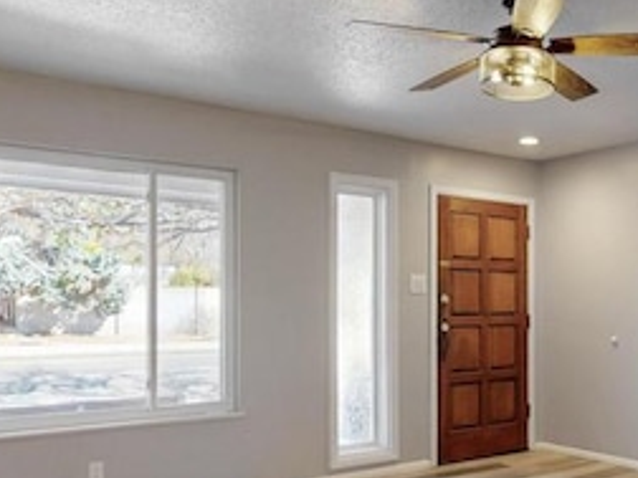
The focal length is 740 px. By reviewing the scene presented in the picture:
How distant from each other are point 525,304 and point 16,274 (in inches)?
163

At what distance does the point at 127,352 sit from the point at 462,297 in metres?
2.76

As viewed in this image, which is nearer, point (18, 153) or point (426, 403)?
point (18, 153)

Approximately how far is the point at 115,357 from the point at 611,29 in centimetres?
329

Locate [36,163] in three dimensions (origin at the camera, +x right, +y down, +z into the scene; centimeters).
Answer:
(-159, -42, 434)

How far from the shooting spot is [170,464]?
4.55m

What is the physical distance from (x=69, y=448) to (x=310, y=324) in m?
1.75

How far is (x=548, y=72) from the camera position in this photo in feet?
9.48

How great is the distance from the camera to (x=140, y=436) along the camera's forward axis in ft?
14.7

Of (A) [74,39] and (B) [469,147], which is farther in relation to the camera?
(B) [469,147]

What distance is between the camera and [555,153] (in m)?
6.21

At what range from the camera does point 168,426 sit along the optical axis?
4.58m

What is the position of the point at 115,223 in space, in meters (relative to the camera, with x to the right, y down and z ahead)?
(-1.23, -0.08, 4.61)

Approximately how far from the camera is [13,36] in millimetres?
3716

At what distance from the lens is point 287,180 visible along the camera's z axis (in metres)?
5.18

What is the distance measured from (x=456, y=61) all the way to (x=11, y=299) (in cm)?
277

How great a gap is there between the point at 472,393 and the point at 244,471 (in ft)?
7.00

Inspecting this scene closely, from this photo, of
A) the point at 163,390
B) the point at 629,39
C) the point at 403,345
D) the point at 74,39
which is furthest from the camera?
the point at 403,345

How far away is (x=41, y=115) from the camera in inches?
171

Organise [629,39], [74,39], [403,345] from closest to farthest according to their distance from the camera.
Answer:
1. [629,39]
2. [74,39]
3. [403,345]

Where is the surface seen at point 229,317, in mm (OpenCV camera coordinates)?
(-583, 530, 4902)

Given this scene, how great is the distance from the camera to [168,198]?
15.8 ft

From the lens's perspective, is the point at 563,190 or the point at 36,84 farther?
the point at 563,190
